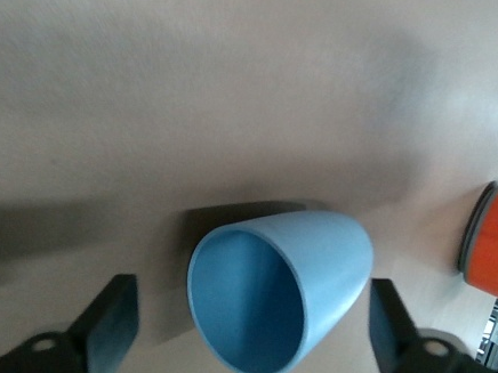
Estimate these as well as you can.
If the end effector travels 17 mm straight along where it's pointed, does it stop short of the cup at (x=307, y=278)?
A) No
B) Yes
B

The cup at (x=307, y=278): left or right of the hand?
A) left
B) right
B

